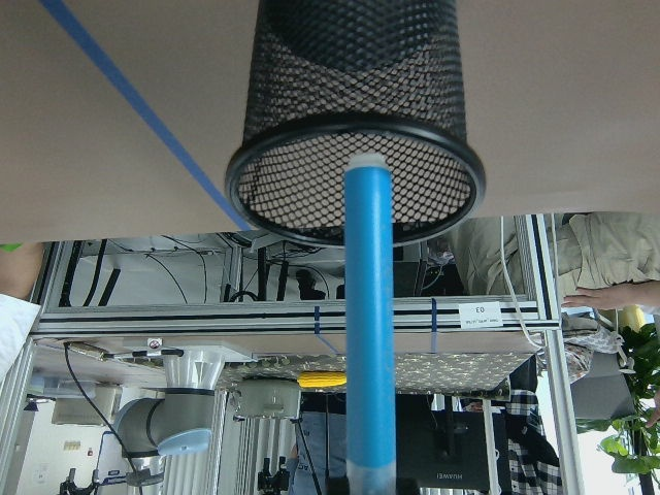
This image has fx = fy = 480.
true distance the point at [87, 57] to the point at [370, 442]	22.9 centimeters
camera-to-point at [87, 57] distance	24.0 centimeters
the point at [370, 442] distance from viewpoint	13.1 centimeters
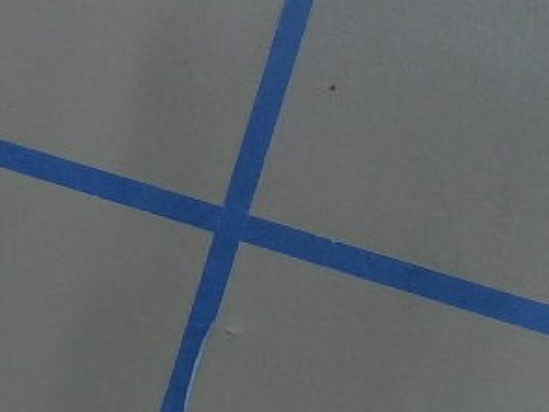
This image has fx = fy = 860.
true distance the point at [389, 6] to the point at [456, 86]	3.7 centimeters
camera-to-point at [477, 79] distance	30.9 centimeters
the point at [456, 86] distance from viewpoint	31.0 centimeters
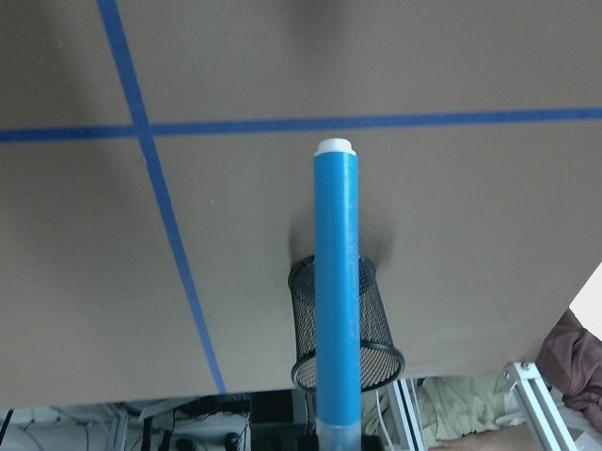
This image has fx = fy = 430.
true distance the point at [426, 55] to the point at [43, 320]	41.1 centimeters
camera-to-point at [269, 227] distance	35.8 centimeters
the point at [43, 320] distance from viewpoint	42.0 centimeters
